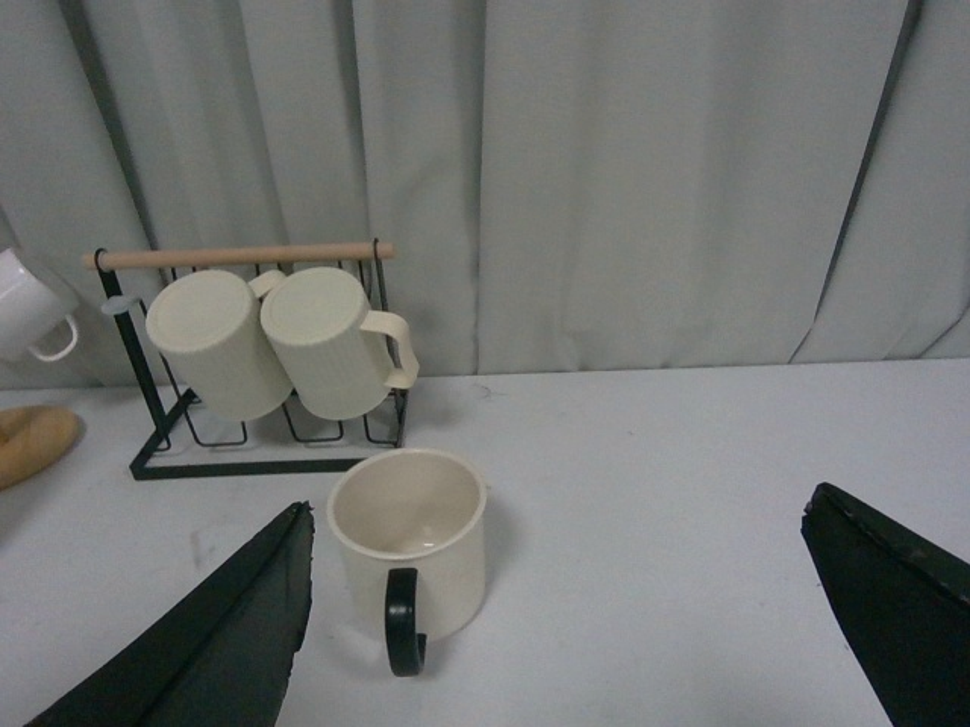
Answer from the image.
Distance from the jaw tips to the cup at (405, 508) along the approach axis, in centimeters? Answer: 23.1cm from the fingertips.
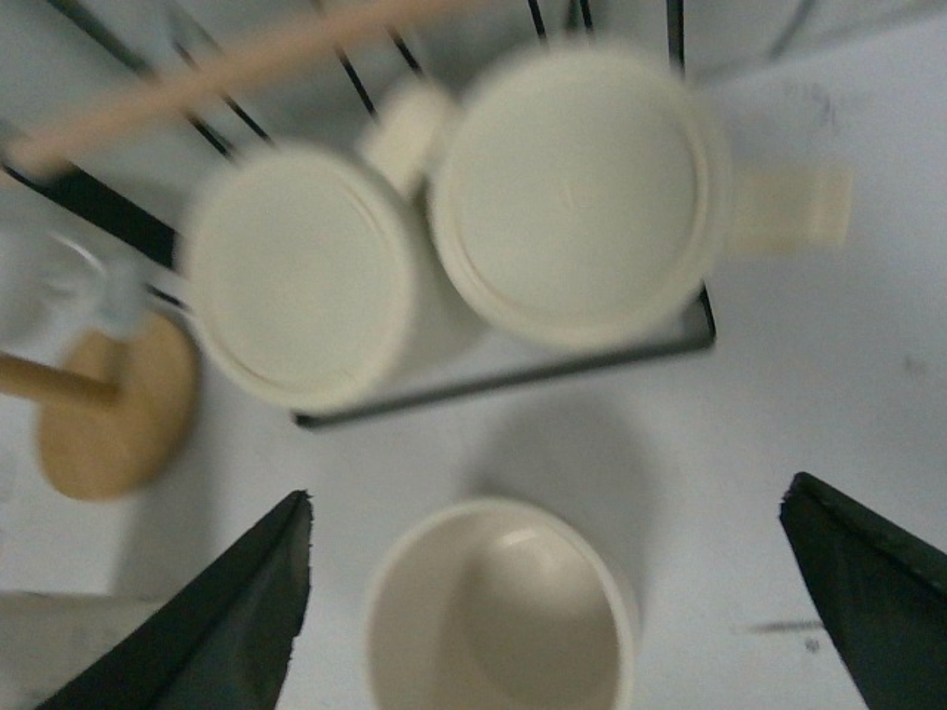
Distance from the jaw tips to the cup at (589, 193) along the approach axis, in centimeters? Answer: 6.8cm from the fingertips.
